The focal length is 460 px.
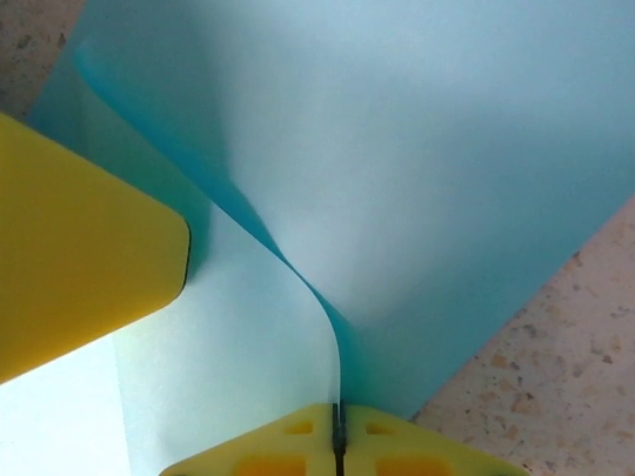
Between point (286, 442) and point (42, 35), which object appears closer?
point (286, 442)

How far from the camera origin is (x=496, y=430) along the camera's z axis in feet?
0.283

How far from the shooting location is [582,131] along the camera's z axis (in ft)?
0.248

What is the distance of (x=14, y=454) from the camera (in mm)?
113

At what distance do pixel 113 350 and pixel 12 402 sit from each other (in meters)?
0.033

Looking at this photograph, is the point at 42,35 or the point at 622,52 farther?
the point at 42,35

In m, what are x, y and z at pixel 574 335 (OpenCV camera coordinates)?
(0.046, 0.018, 0.080)

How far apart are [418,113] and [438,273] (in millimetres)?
29

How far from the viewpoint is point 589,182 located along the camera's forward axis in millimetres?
76

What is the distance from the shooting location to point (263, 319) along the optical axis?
92mm

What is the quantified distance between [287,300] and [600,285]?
0.057 m

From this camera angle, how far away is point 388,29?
8.0 centimetres

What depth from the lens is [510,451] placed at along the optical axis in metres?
0.086

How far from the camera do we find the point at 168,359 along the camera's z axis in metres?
0.098

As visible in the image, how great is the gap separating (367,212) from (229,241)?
2.8 centimetres

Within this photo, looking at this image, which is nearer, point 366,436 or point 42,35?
point 366,436

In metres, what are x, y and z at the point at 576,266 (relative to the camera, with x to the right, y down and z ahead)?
(0.046, 0.005, 0.079)

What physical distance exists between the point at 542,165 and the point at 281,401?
0.067 m

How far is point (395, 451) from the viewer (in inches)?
2.71

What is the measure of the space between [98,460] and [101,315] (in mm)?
63

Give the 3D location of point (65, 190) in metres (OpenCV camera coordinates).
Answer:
(-0.032, -0.006, 0.059)
